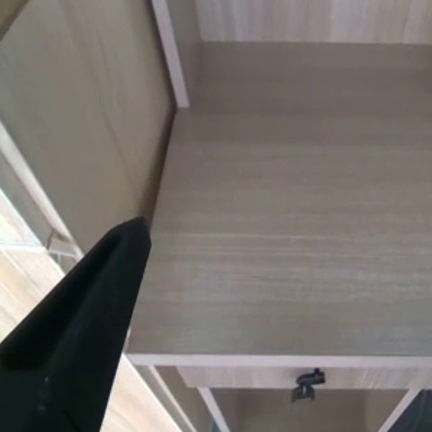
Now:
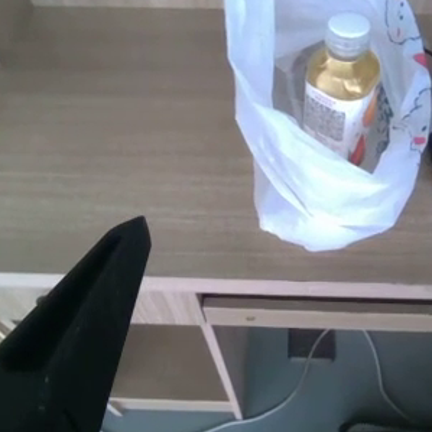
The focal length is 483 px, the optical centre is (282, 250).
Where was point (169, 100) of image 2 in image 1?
[386, 147]
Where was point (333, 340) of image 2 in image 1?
out of view
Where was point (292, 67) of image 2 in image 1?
out of view
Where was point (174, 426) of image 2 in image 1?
out of view
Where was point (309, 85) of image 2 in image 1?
out of view
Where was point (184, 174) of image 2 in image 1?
out of view
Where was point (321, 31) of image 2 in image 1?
out of view
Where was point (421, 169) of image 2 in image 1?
out of view
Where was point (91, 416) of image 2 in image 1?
on the gripper
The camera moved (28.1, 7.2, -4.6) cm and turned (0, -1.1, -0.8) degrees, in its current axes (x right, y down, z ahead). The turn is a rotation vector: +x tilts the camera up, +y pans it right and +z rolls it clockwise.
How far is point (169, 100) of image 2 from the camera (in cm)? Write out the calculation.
In image 1: (386, 147)
Lens distortion: small
With the camera's turn undone = (386, 147) rotated by (0, 1.1, 0.8) degrees = (397, 148)
Parallax in x = 397 − 169 = 228 px
Pixels from centre = 397 − 282 = 115 px
Depth = (focal length × move right − pixels from centre × move ahead) / parallax = (483 × 28.1 − 115 × (-4.6)) / 228 = (13572.3 − (-529)) / 228 = 14101.3 / 228 = 61.8 cm
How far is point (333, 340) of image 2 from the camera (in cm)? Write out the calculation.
In image 1: out of view, so can't triangulate
Depth by eye ≈ 118.3 cm
